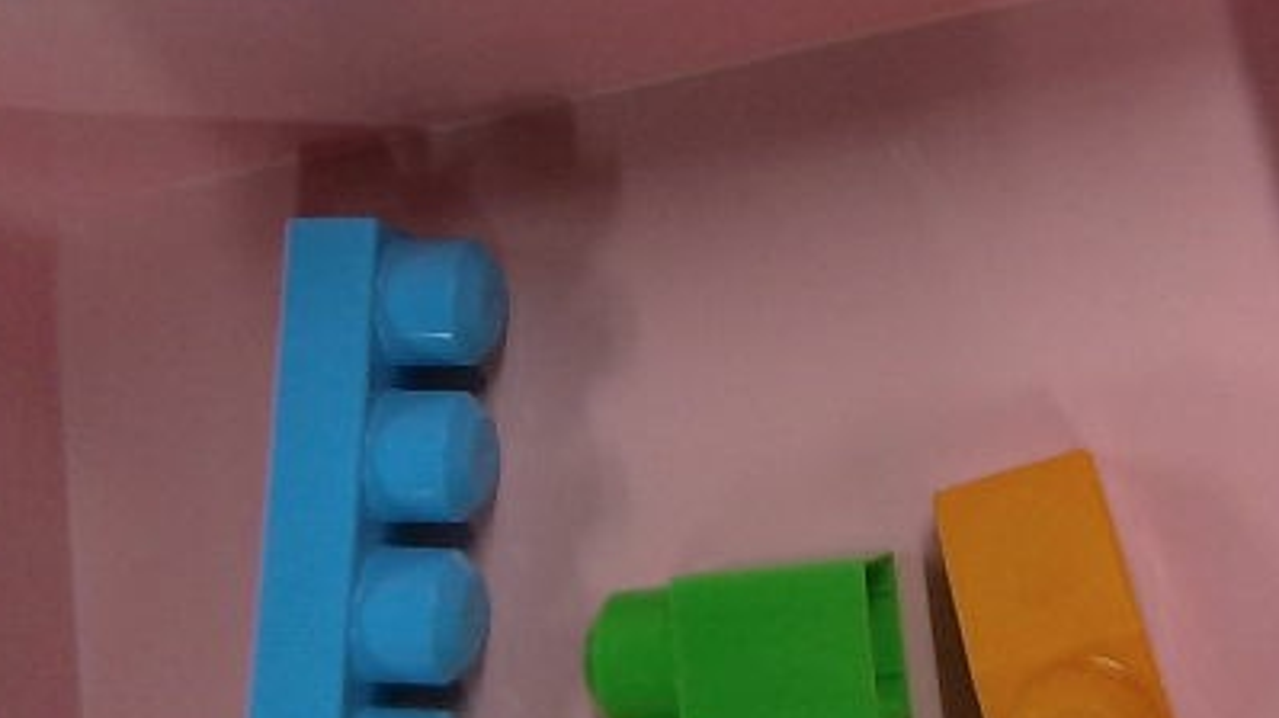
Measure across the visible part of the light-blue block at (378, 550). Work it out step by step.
Real size ~ 3.9 cm
Edge pixels: (265, 541), (463, 557)
Apparent size = sqrt((463 - 265)**2 + (557 - 541)**2) = 199 px
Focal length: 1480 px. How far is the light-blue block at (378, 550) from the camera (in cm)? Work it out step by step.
Depth = focal length * real size / apparent size = 1480 * 3.9 / 199 = 29.0 cm
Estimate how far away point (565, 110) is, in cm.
33.5
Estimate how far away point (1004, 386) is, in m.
0.304
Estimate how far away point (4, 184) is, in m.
0.336
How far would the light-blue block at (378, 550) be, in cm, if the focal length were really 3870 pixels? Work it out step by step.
Depth = focal length * real size / apparent size = 3870 * 3.9 / 199 = 75.8 cm
